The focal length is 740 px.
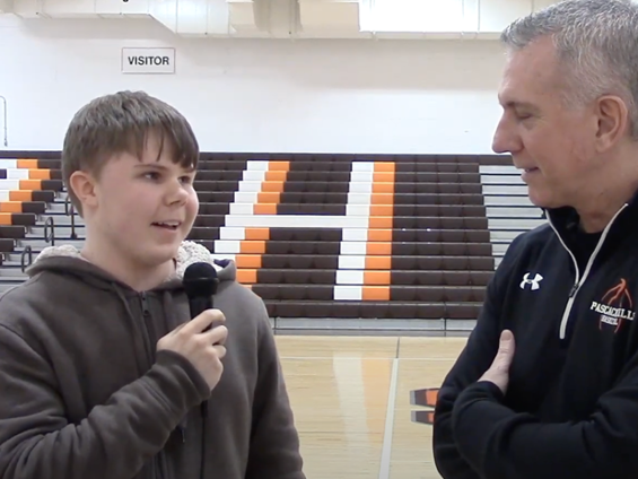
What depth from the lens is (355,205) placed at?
36.8 feet

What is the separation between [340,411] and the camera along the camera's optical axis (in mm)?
5047

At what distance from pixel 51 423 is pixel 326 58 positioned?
11.6m

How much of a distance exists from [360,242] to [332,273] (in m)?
0.91

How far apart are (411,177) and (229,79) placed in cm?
345

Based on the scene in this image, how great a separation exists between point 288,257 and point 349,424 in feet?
17.7

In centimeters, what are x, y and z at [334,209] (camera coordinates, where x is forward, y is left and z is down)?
(1108, -24, -45)

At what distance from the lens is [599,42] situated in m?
1.12

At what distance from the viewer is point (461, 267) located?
32.0 ft

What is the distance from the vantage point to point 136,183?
134 centimetres

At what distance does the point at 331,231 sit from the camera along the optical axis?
1064cm

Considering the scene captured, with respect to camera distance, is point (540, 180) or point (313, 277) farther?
point (313, 277)

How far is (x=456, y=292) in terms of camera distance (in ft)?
29.9

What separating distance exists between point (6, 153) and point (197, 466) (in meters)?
11.9

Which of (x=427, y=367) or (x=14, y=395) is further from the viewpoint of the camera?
(x=427, y=367)

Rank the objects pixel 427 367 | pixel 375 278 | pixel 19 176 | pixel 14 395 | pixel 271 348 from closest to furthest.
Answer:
1. pixel 14 395
2. pixel 271 348
3. pixel 427 367
4. pixel 375 278
5. pixel 19 176

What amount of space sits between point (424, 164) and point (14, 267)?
615 centimetres

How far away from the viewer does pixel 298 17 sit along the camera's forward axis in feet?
38.9

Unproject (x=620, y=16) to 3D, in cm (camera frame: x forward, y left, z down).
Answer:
(112, -47, -35)

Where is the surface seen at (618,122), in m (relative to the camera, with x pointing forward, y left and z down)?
(1.14, -0.47, -0.18)

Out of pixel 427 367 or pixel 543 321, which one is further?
pixel 427 367

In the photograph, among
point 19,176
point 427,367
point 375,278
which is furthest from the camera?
point 19,176

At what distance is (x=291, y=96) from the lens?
12.3 meters
